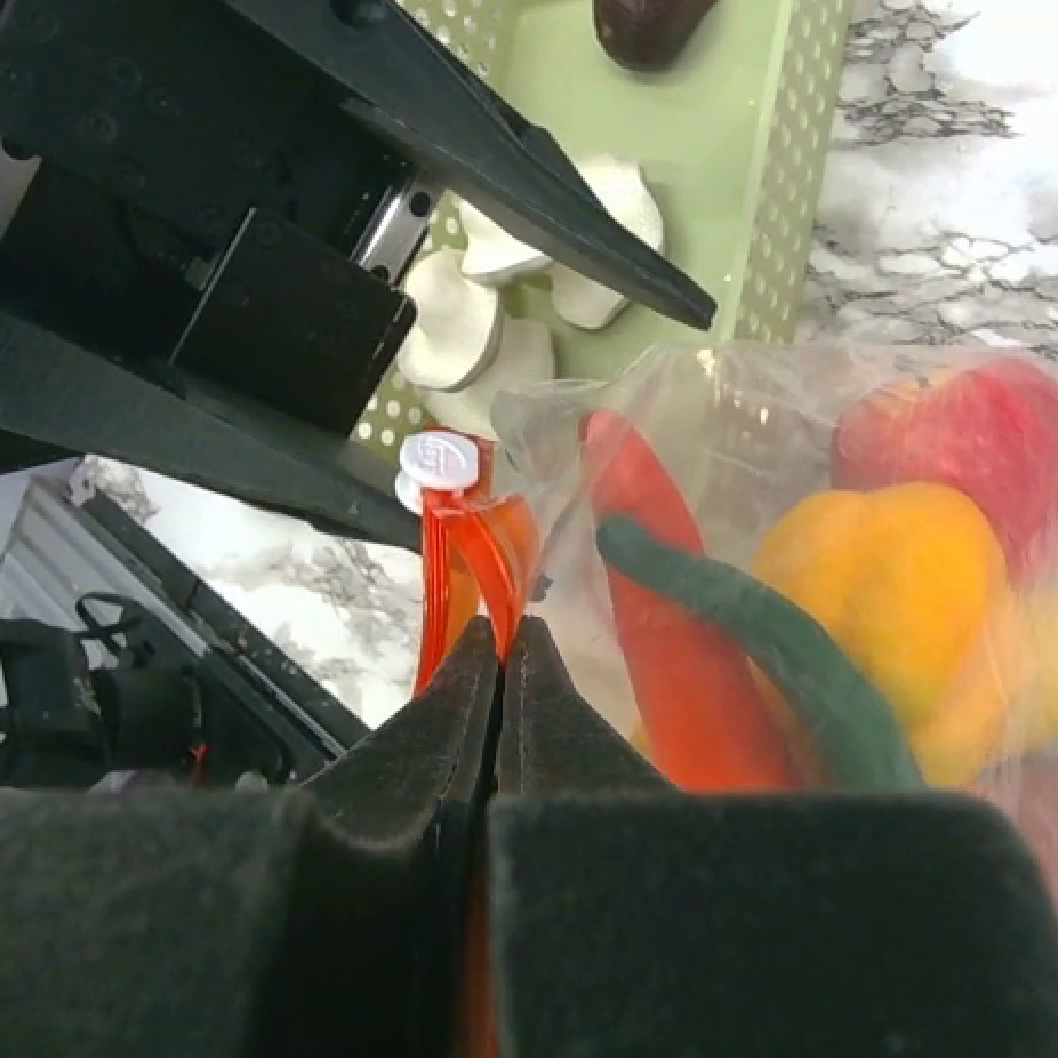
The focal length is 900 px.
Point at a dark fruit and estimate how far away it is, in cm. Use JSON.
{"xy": [650, 5], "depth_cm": 40.2}
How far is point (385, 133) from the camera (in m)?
0.161
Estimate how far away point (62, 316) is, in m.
0.157
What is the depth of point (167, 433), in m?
0.155
